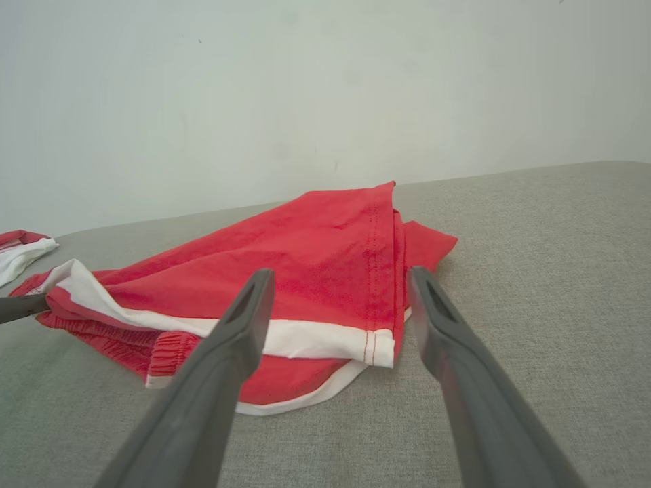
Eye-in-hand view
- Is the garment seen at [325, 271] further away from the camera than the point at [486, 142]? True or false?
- False
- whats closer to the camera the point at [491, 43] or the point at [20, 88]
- The point at [491, 43], it seems.
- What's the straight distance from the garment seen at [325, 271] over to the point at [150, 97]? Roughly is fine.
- Around 606 millimeters.
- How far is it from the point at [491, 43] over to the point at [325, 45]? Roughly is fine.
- I'd say 262 millimeters.
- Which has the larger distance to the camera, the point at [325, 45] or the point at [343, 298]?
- I think the point at [325, 45].
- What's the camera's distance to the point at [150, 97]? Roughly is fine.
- I'd say 657 millimeters.
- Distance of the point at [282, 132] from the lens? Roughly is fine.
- 641 millimeters, roughly.
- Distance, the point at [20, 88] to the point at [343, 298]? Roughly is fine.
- They're about 846 millimeters apart.
